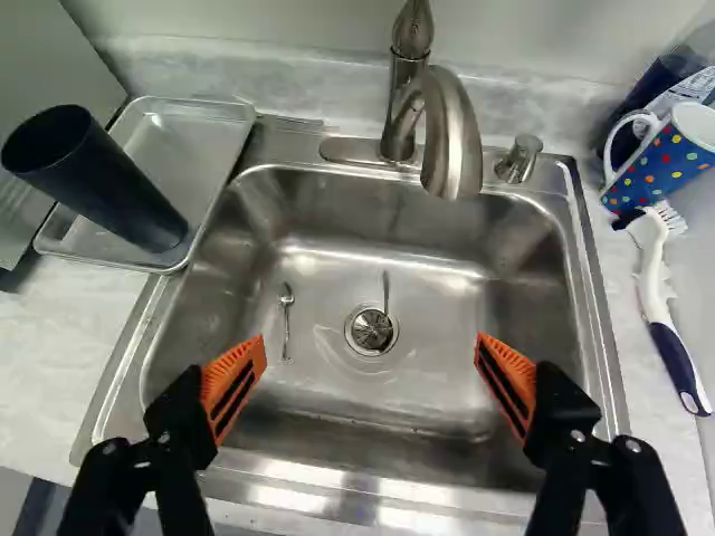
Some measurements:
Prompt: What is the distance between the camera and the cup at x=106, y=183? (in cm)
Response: 26.8

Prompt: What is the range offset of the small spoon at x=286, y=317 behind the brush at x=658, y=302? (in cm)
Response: 21.5

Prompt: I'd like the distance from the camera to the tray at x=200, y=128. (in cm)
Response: 48.1

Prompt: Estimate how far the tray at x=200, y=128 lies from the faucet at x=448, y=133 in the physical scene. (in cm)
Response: 48.4

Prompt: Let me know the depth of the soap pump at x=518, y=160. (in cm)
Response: 41.0

